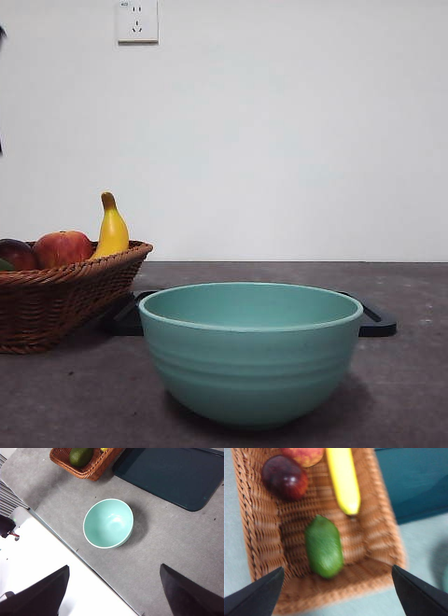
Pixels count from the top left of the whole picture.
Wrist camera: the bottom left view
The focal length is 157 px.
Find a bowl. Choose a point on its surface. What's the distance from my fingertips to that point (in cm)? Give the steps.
Where the fingertips would meet: at (115, 569), depth: about 12.3 cm
Bowl: at (108, 523), depth: about 40.3 cm
Ahead = object depth - fingertip depth = 40.3 - 12.3 = 28.0 cm
Right of the fingertips: about -1.7 cm
Down from the fingertips: about -5.0 cm
Total distance = sqrt(ahead^2 + right^2 + down^2) = sqrt(28.0^2 + (-1.7)^2 + (-5.0)^2) = 28.5 cm
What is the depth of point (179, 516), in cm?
36.0
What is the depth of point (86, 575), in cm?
38.8
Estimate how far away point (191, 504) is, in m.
0.354
